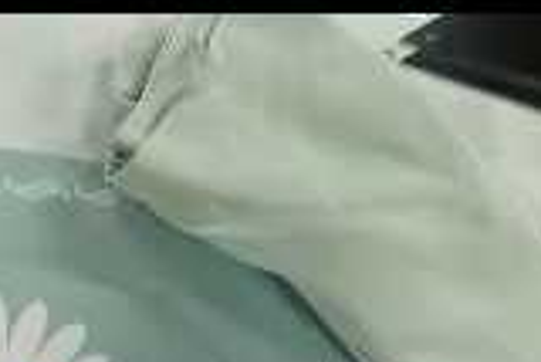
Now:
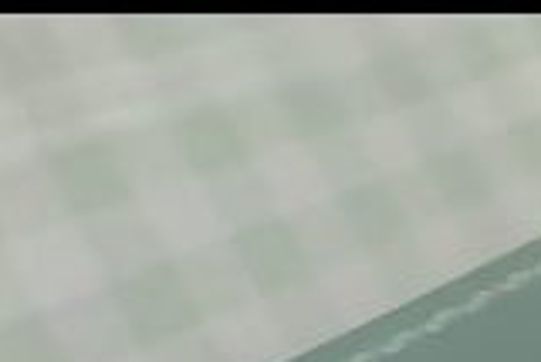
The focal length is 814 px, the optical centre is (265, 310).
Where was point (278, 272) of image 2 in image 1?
[388, 118]
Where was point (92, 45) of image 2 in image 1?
out of view
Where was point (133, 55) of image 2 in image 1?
out of view
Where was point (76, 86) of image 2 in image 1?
out of view
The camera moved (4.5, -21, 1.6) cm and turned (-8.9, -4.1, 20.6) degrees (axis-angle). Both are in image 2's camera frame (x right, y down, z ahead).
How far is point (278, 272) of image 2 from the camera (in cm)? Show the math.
In image 1: (388, 118)
Lens distortion: small
With the camera's turn undone = (388, 118) rotated by (8.9, 4.1, -20.6) degrees = (351, -67)
Shift in y = -67 - 272 = -339 px
Pixels from centre = -67 - 310 = -377 px
Depth = (focal length × move down - pixels from centre × move ahead) / shift = (814 × (-21) - (-377) × 1.6) / (-339) = (-17094 - (-603.2)) / (-339) = -16490.8 / (-339) = 48.6 cm
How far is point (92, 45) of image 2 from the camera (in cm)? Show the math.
In image 1: out of view, so can't triangulate
Depth ≈ 46.9 cm
